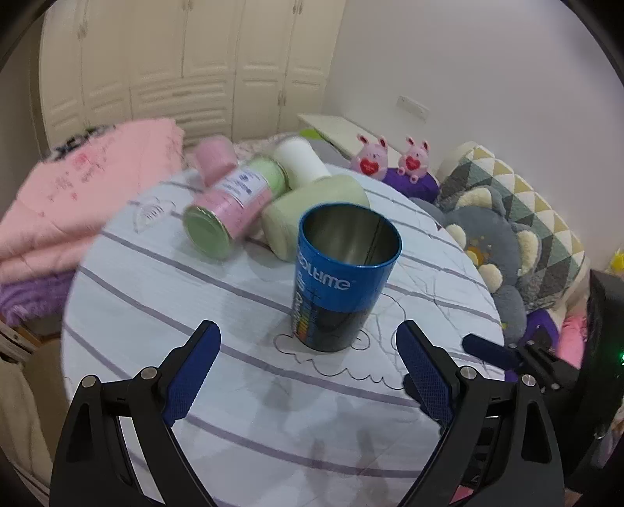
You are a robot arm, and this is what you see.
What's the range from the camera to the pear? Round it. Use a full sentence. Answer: I'd need a view that shows the pear, and this one doesn't.
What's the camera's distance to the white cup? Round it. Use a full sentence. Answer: The scene depth at the white cup is 0.30 meters.
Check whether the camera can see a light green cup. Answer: yes
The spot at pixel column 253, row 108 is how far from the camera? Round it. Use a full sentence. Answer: In this image, the depth of the spot at pixel column 253, row 108 is roughly 1.60 meters.
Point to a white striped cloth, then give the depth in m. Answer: column 195, row 312, 0.20 meters
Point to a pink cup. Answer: column 214, row 158
